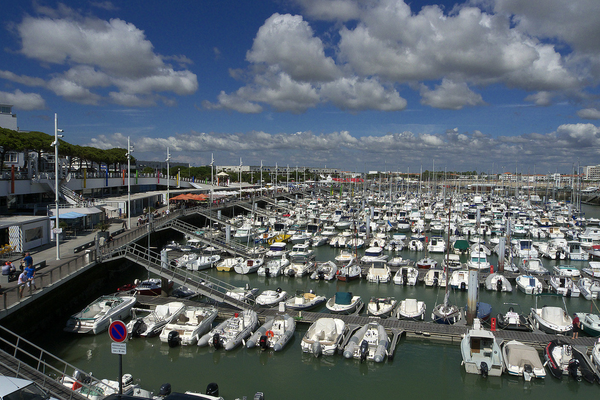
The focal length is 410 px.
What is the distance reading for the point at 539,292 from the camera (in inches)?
1067

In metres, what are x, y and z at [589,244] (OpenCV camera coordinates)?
(28.61, 4.41, 40.62)

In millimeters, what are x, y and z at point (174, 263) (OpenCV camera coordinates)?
(-10399, 5284, 33969)

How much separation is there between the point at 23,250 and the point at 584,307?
115 feet

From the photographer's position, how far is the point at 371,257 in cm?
3612

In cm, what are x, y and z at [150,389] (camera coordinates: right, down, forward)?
(-551, 699, 1517)

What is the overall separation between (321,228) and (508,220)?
2191 cm

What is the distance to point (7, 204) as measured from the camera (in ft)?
123

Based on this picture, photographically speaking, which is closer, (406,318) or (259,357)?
(259,357)

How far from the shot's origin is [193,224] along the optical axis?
186 feet

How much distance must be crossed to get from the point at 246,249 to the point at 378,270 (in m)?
13.0

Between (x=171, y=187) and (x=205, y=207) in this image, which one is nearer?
(x=205, y=207)

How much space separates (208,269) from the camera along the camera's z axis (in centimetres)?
3403

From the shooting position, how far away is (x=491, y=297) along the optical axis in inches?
1063

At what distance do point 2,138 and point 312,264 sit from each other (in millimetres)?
30038

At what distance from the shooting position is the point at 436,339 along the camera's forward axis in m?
19.0

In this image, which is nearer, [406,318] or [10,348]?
[10,348]

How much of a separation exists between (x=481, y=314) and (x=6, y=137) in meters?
41.3

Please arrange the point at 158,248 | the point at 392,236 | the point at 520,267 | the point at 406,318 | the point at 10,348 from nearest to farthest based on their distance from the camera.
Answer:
the point at 10,348
the point at 406,318
the point at 520,267
the point at 158,248
the point at 392,236

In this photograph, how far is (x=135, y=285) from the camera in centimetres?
2556

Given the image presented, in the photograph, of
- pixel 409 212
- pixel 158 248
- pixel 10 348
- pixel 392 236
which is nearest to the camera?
pixel 10 348

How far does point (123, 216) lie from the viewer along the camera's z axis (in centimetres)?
4706

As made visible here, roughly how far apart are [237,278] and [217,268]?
2.67m
